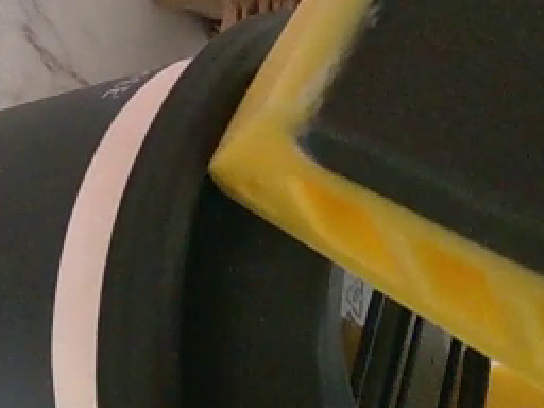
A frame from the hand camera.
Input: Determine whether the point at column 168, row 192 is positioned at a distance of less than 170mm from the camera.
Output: yes
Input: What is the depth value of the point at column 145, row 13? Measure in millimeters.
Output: Depth: 269mm.
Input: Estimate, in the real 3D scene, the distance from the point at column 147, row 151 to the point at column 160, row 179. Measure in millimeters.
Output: Looks like 4mm.
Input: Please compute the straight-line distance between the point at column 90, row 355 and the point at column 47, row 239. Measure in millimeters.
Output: Just about 16mm.
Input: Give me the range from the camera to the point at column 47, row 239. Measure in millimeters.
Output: Close to 91mm.
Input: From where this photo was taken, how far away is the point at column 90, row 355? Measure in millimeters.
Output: 84mm from the camera.
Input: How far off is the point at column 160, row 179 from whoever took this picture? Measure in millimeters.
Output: The point at column 160, row 179 sits about 85mm away.
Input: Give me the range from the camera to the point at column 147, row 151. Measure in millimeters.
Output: Its depth is about 87mm.
